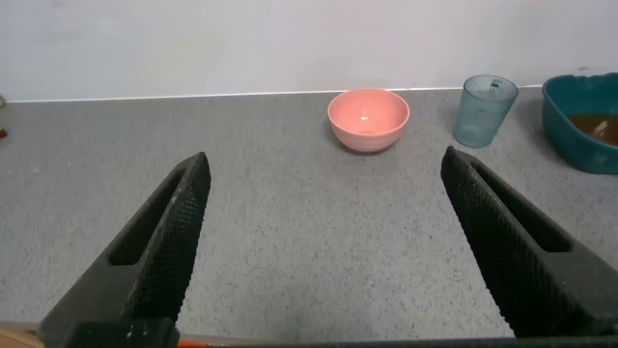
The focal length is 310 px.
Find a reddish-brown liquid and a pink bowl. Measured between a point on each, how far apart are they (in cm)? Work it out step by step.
Reddish-brown liquid: at (597, 125), depth ≈ 57.8 cm
Pink bowl: at (368, 111), depth ≈ 63.0 cm
Offset in the image plane ≈ 42.0 cm
Depth offset = 63.0 - 57.8 = 5.2 cm
Distance = sqrt(offset in the image plane^2 + depth offset^2) = sqrt(42.0^2 + 5.2^2) = 42.3 cm
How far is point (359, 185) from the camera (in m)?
0.548
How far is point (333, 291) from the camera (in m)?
0.423
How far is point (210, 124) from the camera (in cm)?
71.1
